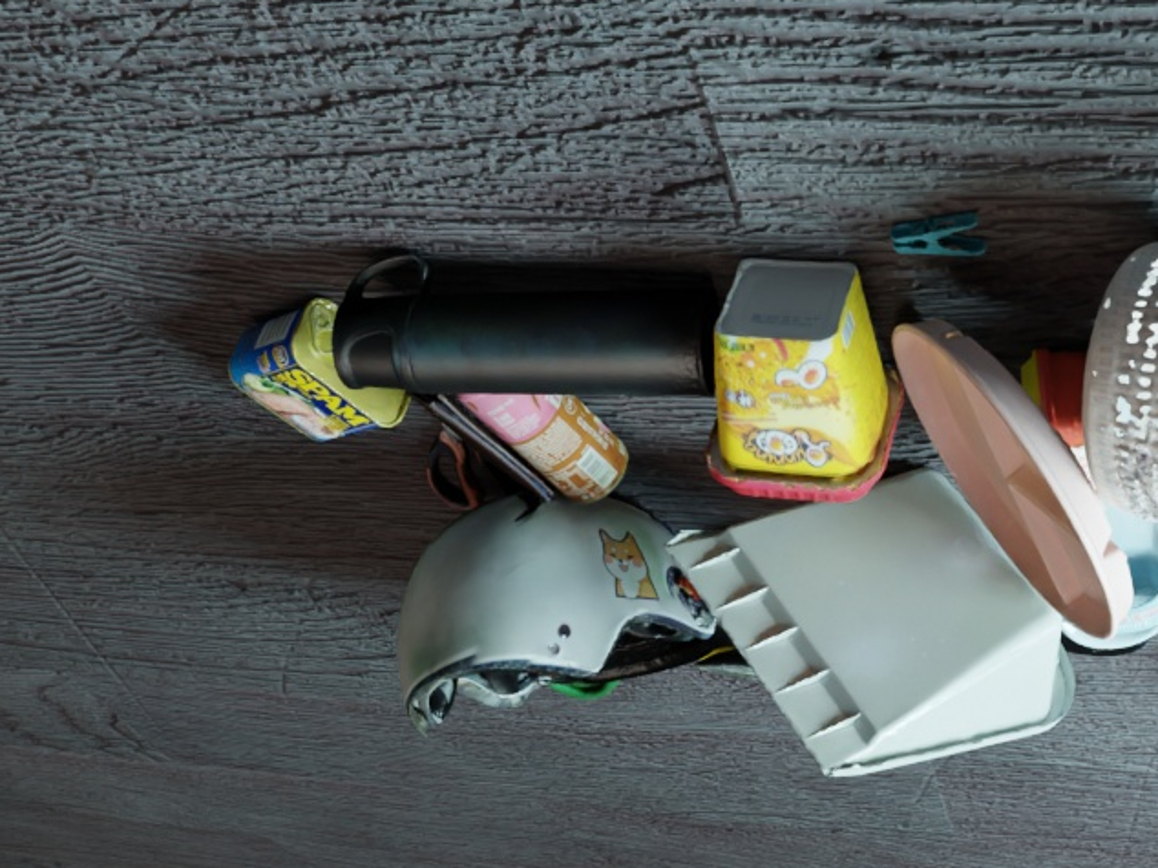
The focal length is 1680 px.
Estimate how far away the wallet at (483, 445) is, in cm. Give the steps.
Edges: (430, 394), (549, 500)
Actual span across the line of sight: about 11.2 cm
Apparent span = sqrt((549 - 430)^2 + (500 - 394)^2) = 159 px
Distance = focal length * actual span / apparent span = 1680 * 11.2 / 159 = 118.3 cm
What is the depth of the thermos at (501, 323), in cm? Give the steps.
Edges: (334, 320), (711, 345)
Actual span across the line of sight: about 24.1 cm
Apparent span = sqrt((711 - 334)^2 + (345 - 320)^2) = 378 px
Distance = focal length * actual span / apparent span = 1680 * 24.1 / 378 = 107.1 cm
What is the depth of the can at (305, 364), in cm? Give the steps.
Edges: (266, 318), (357, 433)
Actual span across the line of sight: about 10.4 cm
Apparent span = sqrt((357 - 266)^2 + (433 - 318)^2) = 147 px
Distance = focal length * actual span / apparent span = 1680 * 10.4 / 147 = 118.9 cm
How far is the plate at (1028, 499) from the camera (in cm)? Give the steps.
Edges: (903, 323), (1121, 624)
Actual span across the line of sight: about 22.7 cm
Apparent span = sqrt((1121 - 903)^2 + (624 - 323)^2) = 372 px
Distance = focal length * actual span / apparent span = 1680 * 22.7 / 372 = 102.5 cm
